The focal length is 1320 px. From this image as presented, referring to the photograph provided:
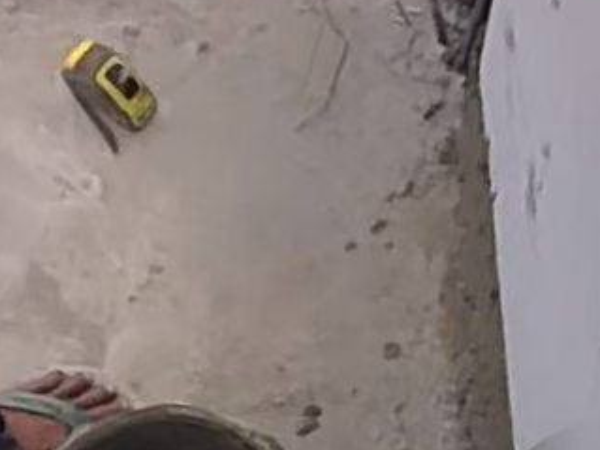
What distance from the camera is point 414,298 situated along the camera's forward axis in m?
1.297

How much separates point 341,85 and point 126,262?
0.295 meters

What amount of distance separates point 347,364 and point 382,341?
0.041 m

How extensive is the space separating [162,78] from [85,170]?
0.132 m

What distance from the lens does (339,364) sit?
1274mm

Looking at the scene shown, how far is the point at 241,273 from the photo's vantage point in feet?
4.340

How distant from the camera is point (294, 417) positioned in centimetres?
125.5

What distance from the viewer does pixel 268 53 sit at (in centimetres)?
142.7

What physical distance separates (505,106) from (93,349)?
471mm

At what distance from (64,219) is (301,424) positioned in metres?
0.323

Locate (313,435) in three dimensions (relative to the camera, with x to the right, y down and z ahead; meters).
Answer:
(0.013, 0.200, 1.251)

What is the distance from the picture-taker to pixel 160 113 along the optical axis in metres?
1.394

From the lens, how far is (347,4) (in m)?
1.440

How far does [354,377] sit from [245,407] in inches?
4.26

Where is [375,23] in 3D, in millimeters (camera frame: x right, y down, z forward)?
(81, -216, 1427)

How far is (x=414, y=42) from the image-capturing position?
4.638 feet

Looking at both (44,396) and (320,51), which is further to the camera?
(320,51)

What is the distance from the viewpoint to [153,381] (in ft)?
4.175

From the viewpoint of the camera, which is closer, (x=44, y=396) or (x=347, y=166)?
(x=44, y=396)

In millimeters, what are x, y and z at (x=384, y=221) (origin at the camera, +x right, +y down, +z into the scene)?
(86, -4, 1341)
